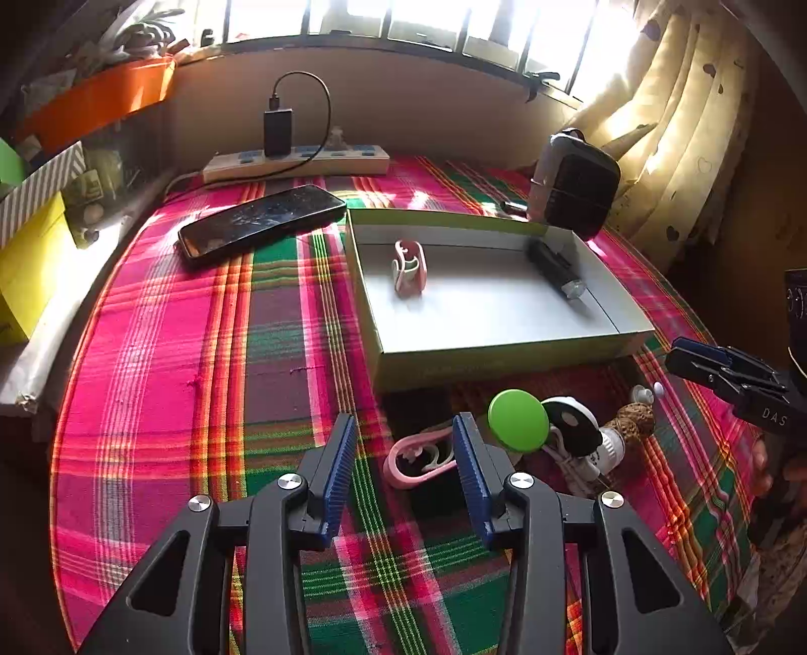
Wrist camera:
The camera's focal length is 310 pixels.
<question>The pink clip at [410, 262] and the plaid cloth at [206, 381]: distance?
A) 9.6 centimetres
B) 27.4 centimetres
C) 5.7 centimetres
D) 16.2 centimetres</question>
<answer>D</answer>
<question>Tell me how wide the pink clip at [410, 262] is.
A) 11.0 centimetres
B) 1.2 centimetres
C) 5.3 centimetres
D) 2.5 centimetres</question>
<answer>D</answer>
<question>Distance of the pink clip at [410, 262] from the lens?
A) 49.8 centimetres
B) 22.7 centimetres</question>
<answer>B</answer>
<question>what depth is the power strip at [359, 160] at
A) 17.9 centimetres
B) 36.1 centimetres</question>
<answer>B</answer>
